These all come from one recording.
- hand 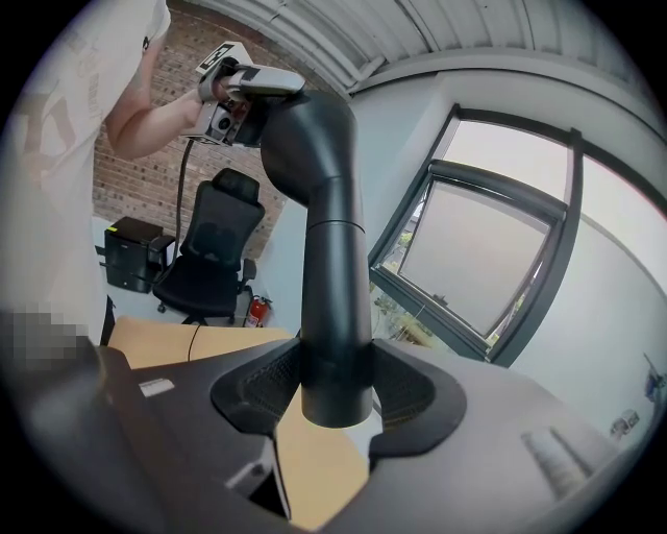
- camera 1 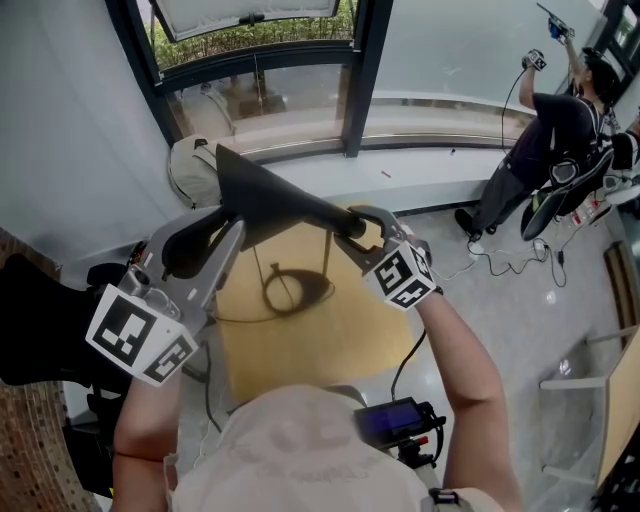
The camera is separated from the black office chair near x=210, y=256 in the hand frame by 103.0 centimeters.
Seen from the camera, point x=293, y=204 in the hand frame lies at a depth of 146.7 centimeters.
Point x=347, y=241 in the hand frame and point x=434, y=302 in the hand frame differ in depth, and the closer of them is point x=347, y=241 in the hand frame.
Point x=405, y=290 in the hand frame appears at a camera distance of 84.1 centimeters.
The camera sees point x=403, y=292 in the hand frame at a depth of 84.6 centimeters.
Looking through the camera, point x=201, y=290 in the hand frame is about 81.0 centimeters away.
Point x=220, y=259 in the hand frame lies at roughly 108.2 centimeters from the camera.
